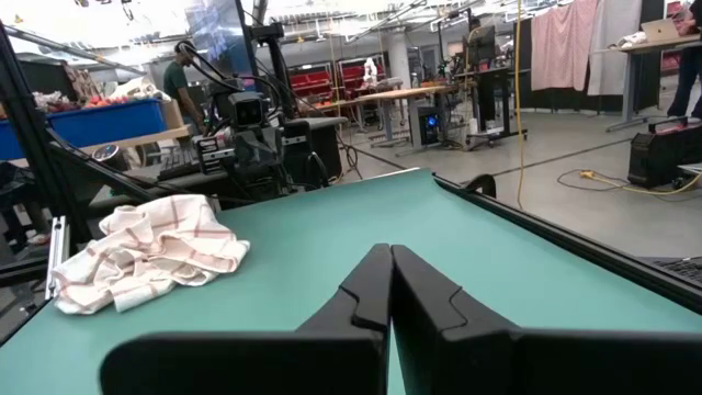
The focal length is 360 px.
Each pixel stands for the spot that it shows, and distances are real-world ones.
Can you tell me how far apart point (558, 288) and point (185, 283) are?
487 millimetres

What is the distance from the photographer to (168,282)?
0.512 metres

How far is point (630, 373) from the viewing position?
0.115ft

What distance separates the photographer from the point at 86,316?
1.582 feet

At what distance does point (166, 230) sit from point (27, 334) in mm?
208

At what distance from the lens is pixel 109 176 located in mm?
678

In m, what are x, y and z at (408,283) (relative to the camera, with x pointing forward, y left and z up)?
(0.079, -0.012, -0.019)

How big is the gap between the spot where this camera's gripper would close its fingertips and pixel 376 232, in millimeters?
495

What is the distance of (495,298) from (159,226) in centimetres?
50.4

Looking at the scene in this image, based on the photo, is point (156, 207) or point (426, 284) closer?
point (426, 284)

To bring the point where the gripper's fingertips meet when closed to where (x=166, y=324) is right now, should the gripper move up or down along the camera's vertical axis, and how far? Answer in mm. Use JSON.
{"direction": "down", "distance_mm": 137}

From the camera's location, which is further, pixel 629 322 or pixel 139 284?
pixel 139 284

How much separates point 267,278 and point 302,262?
57 millimetres

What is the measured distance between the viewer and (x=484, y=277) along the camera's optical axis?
431mm

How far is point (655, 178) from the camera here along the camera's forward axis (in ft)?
9.359

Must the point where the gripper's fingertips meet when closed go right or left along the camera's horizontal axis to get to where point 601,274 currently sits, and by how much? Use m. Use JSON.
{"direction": "right", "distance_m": 0.270}

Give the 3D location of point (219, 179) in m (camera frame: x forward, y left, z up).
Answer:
(0.837, 0.315, 0.047)

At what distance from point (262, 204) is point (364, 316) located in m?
0.796

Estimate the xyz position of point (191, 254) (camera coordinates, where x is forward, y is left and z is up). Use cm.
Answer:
(54.0, 24.7, -8.3)

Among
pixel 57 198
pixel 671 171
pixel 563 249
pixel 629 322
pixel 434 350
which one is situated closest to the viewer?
pixel 434 350

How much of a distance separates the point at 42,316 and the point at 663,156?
3734 millimetres

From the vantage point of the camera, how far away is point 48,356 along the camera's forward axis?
41.2 centimetres

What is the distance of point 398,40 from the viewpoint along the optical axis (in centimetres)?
498.3

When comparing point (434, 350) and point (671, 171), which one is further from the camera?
point (671, 171)

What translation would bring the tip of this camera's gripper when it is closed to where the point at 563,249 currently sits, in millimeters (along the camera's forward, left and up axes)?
(358, -265, -47)

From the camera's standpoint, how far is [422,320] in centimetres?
6.9

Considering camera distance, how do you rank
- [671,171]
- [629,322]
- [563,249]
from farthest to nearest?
[671,171]
[563,249]
[629,322]
